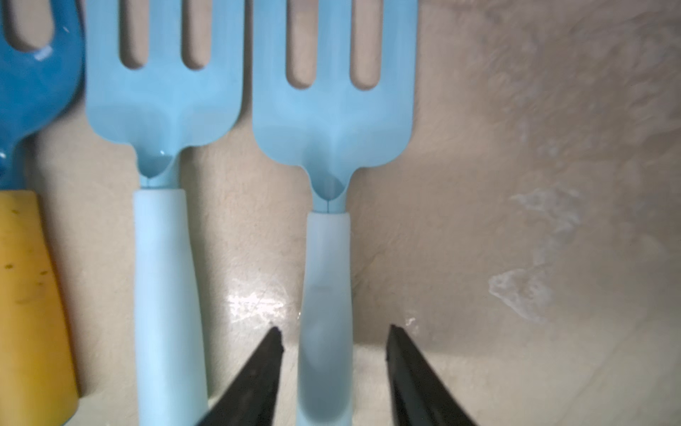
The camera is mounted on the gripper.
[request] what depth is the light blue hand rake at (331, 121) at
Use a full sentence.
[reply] The camera depth at the light blue hand rake at (331, 121) is 101 mm.
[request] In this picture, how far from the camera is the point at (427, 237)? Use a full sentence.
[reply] The range from the camera to the point at (427, 237) is 109 mm.
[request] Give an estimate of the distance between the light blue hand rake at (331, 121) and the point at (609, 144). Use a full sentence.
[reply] The distance from the light blue hand rake at (331, 121) to the point at (609, 144) is 120 mm.
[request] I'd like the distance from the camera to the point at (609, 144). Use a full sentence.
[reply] The depth of the point at (609, 144) is 103 mm.
